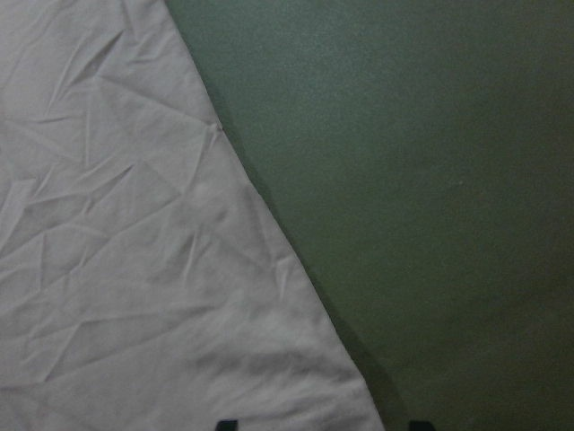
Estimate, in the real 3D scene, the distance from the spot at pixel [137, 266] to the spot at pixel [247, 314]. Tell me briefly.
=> Around 58 millimeters.
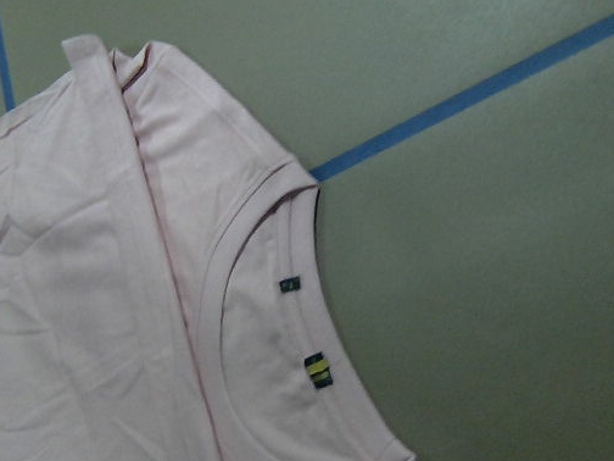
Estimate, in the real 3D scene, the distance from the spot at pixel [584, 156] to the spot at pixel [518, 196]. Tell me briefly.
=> Around 34 millimeters.
